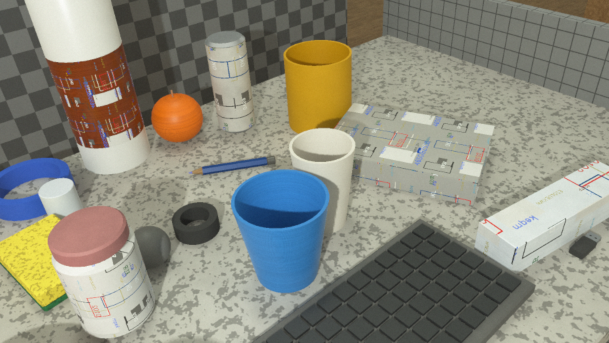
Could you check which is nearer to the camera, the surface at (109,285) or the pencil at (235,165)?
The surface at (109,285).

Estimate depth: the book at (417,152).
611mm.

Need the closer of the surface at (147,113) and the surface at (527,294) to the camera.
The surface at (527,294).

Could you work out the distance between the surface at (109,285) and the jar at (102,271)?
17mm.

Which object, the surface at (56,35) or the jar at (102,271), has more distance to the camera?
The surface at (56,35).

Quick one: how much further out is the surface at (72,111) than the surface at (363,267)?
128mm.

